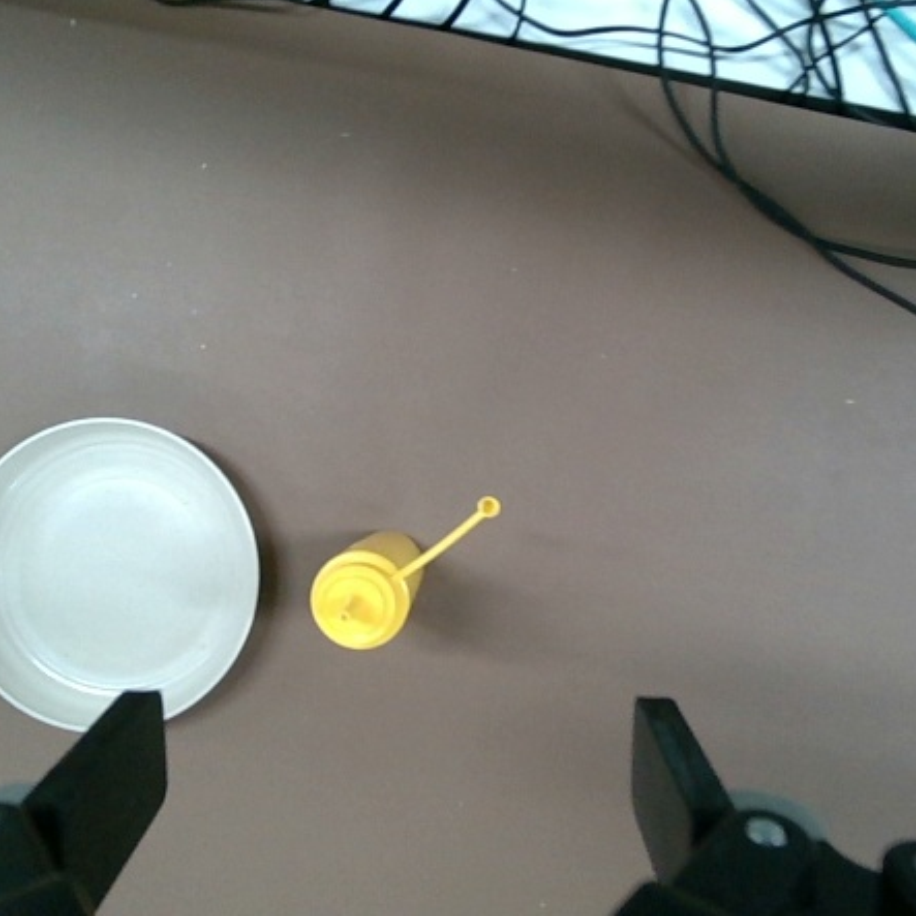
How much left-right adjustment before the fingers are lined up with the yellow squeeze bottle? Tell me briefly.
32 millimeters to the left, approximately.
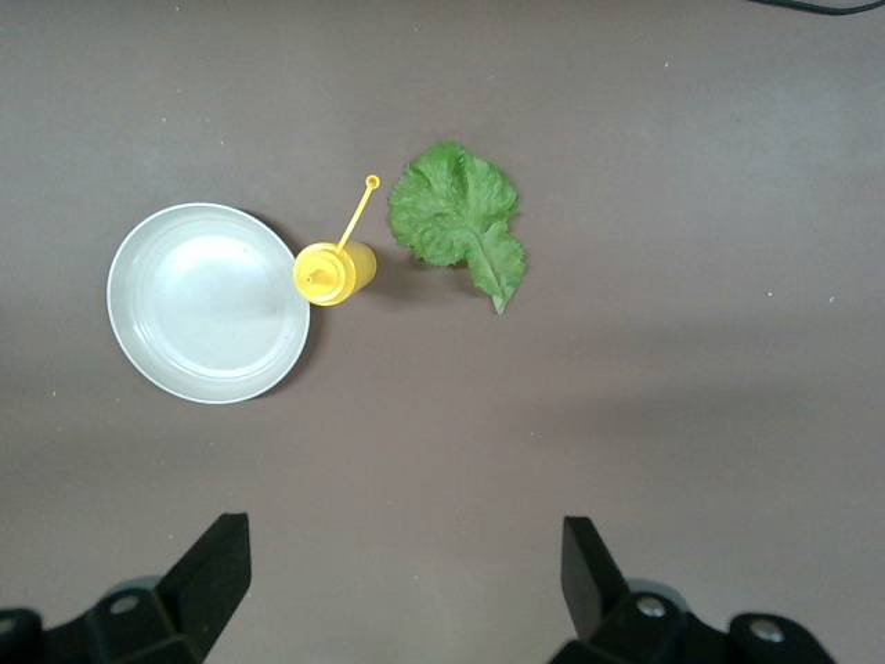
How much left-right adjustment before the fingers are lined up with the yellow squeeze bottle? Tell me briefly.
72 millimeters to the left, approximately.
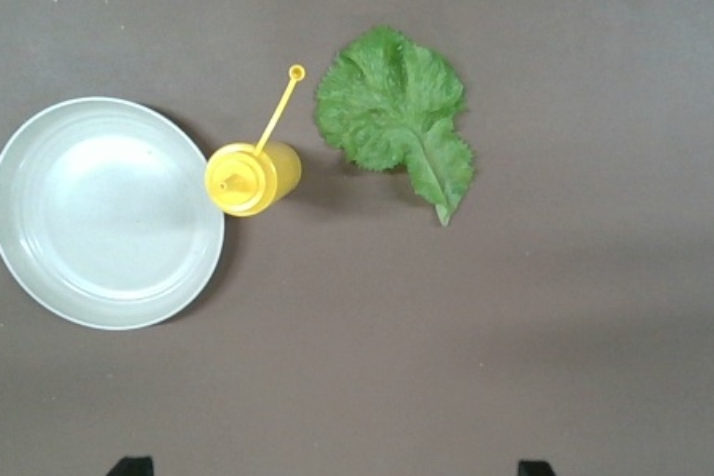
How much left-right adjustment before the fingers are lined up with the yellow squeeze bottle? Tell me briefly.
73 millimeters to the left, approximately.
